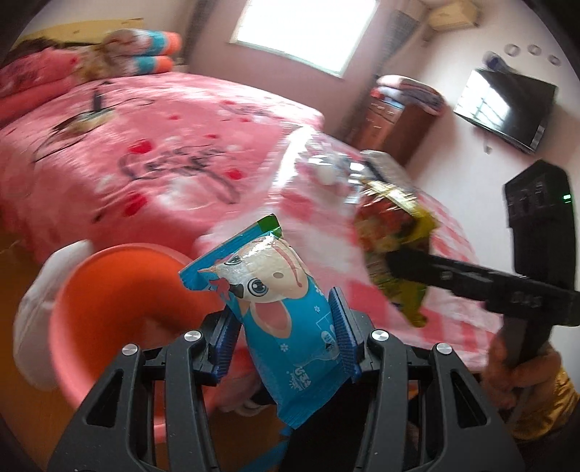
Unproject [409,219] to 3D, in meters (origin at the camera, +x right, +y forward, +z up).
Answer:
(0.063, 0.101, 0.009)

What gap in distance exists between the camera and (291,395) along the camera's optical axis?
83 mm

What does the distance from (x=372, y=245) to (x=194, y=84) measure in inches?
60.59

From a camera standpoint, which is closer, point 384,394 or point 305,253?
point 384,394

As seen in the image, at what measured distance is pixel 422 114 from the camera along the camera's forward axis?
1297mm

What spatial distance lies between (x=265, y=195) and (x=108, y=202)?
28.2cm

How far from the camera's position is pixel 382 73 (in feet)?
6.15

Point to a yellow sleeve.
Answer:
(547, 403)

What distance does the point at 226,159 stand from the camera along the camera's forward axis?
0.51m

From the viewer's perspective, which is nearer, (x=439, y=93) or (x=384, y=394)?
(x=384, y=394)

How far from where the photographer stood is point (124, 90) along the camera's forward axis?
2.403ft

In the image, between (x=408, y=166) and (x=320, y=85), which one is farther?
(x=320, y=85)

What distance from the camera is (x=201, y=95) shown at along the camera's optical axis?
890mm

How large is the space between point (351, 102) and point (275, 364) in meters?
2.85

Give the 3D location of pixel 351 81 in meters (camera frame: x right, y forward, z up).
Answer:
(0.764, 2.090, 1.839)

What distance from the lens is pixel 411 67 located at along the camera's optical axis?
5.666ft

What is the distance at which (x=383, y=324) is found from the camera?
0.21 meters

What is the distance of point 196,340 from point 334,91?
9.338ft
